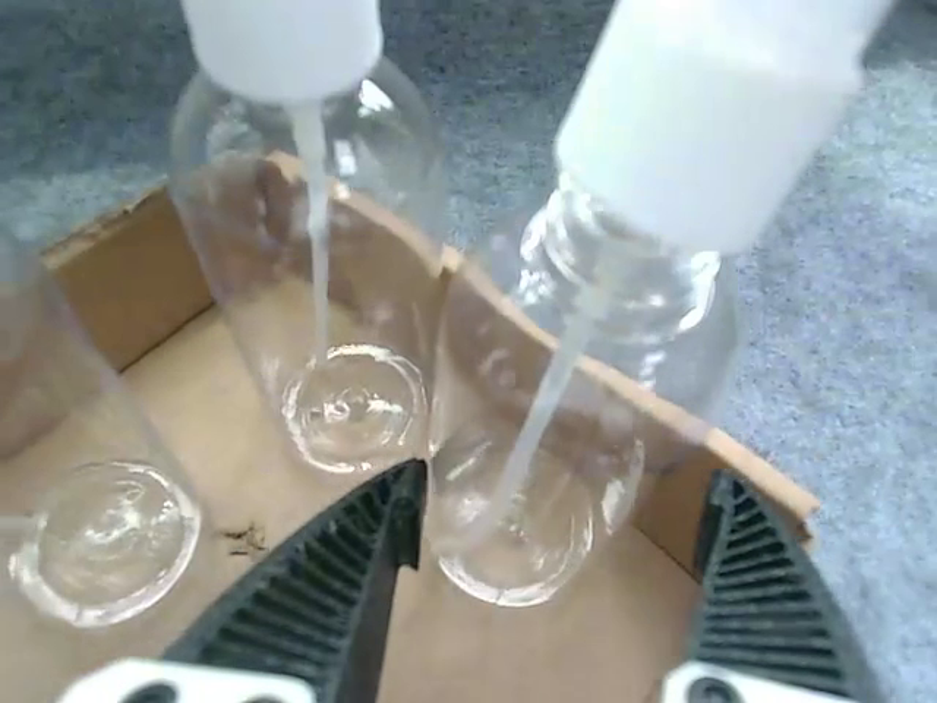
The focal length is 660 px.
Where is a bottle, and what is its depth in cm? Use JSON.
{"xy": [308, 189], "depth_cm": 9.2}
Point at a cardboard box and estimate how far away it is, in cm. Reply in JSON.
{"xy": [603, 643], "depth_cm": 15.0}
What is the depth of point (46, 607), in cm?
14.1
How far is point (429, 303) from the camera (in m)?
0.134
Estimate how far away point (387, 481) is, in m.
0.114
